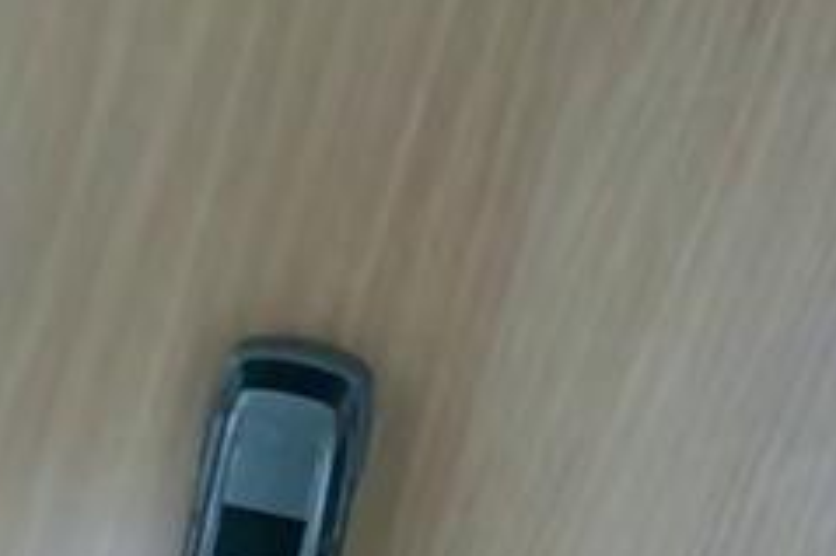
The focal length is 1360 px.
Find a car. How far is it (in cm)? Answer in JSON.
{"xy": [295, 407], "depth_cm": 22.2}
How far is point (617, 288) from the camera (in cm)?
23.5
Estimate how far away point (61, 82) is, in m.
0.237
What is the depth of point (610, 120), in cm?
23.2
